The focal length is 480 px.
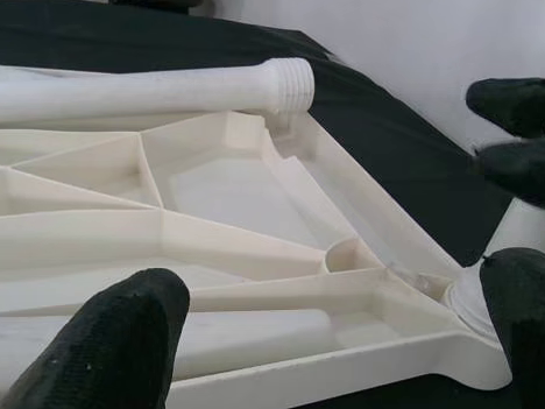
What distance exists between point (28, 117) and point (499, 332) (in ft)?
1.145

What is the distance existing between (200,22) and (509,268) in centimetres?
84.9

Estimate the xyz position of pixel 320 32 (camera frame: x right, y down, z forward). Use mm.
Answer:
(88, -314, 877)

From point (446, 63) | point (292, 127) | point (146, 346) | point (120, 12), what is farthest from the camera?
point (120, 12)

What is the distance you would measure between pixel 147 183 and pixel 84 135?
2.62 inches

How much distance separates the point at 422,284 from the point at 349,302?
0.043 meters

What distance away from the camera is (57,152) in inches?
13.75

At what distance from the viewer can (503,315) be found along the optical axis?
0.086m

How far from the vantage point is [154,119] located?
39.6 centimetres

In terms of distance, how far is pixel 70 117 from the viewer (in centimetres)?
36.0

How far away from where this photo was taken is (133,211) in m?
0.267

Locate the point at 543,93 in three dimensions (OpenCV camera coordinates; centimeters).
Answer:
(13.1, -5.4, 22.3)

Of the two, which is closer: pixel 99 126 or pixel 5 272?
pixel 5 272

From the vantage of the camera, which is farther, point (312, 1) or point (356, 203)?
point (312, 1)

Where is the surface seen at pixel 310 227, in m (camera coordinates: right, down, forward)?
(0.027, 0.017, 0.336)

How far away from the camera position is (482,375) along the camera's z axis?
235 millimetres

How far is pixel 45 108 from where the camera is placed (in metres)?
0.351

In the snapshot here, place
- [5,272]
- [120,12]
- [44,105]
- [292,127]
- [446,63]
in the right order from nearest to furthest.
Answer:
[5,272] → [44,105] → [292,127] → [446,63] → [120,12]

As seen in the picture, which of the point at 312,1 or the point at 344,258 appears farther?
the point at 312,1

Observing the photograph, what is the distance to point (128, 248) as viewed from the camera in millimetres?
274

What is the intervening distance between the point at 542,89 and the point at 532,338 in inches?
7.48

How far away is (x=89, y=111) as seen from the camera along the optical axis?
1.194 feet

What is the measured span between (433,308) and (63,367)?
21.6 centimetres
